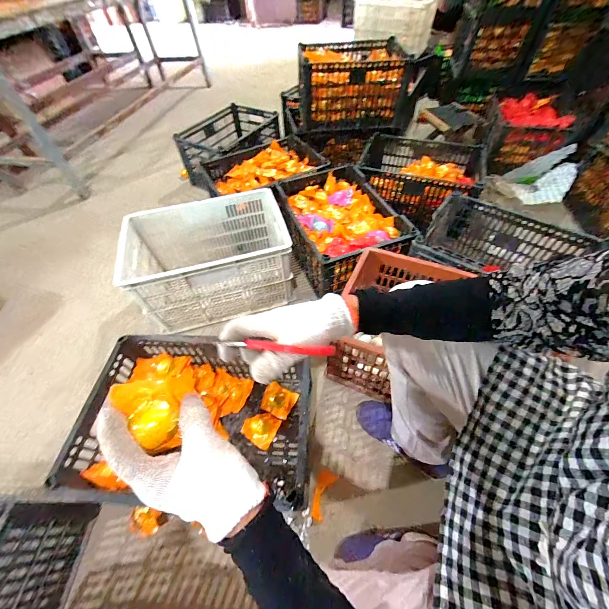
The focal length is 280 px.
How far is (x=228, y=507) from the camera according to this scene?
0.753 ft

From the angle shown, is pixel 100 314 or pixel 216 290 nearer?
pixel 216 290

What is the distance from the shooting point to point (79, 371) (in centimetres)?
87.9

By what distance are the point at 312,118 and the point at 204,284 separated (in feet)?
2.953

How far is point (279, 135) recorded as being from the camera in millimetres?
1509

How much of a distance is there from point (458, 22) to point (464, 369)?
255.7cm

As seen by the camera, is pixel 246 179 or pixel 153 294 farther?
pixel 246 179

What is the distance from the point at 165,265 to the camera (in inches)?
39.84

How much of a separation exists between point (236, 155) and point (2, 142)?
1.243 metres

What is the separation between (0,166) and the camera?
1.381 m

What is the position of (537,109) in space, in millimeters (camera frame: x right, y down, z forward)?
(1055, -886, 1251)

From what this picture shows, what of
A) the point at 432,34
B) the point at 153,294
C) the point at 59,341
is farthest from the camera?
the point at 432,34

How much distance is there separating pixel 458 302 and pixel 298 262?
0.801 meters

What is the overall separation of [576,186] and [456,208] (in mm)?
584

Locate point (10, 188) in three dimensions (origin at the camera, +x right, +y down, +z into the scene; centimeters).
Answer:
(-150.3, -59.3, 141.0)

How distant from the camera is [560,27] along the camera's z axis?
119.7 centimetres

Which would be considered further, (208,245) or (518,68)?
(518,68)

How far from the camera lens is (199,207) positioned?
907mm

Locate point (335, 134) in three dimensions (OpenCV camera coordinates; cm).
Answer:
(14.5, -79.2, 128.8)

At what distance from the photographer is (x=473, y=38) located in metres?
1.417

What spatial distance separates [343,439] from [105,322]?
0.888 metres

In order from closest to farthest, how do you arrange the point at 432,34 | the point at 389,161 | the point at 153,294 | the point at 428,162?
the point at 153,294 → the point at 428,162 → the point at 389,161 → the point at 432,34

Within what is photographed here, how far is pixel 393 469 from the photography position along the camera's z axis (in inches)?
25.14
